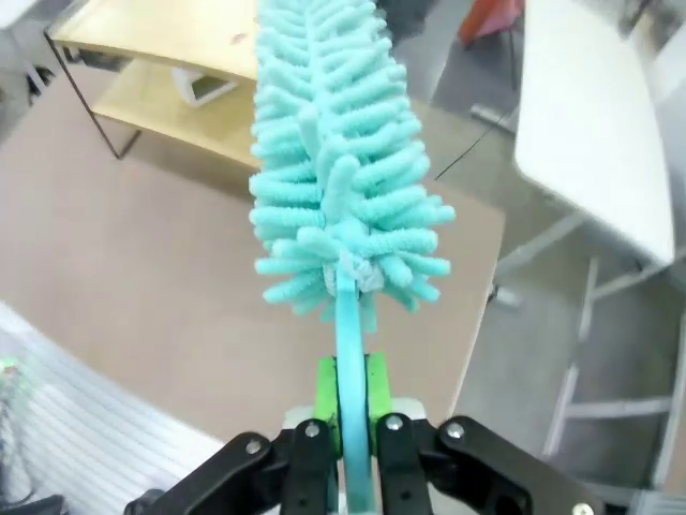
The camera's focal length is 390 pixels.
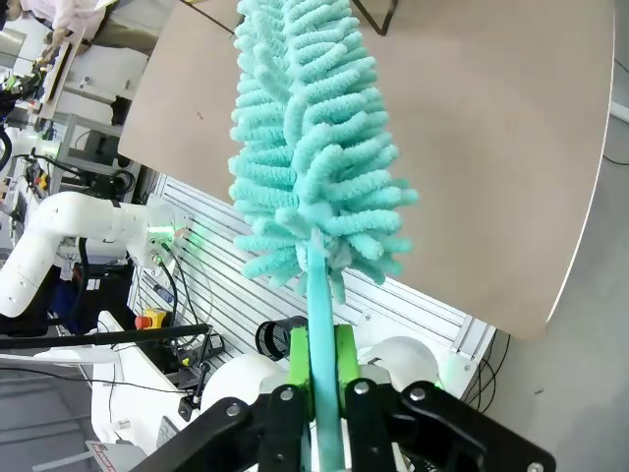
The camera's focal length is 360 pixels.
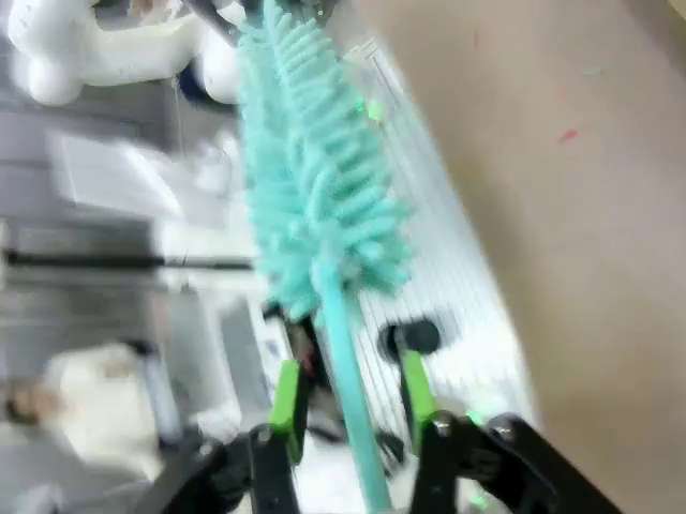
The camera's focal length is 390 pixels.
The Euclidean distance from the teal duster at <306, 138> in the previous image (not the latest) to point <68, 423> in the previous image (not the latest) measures 3208 mm.
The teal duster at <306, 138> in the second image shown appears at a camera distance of 133 mm.
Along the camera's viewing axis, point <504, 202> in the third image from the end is 1787 mm out.
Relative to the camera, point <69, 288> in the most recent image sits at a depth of 1995 mm.
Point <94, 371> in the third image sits 1363 mm from the camera.
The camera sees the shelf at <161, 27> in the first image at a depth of 370 mm.
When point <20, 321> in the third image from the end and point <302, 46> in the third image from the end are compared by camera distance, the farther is point <20, 321> in the third image from the end.
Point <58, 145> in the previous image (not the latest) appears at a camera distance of 1784 mm.
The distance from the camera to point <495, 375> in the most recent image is 648 mm.
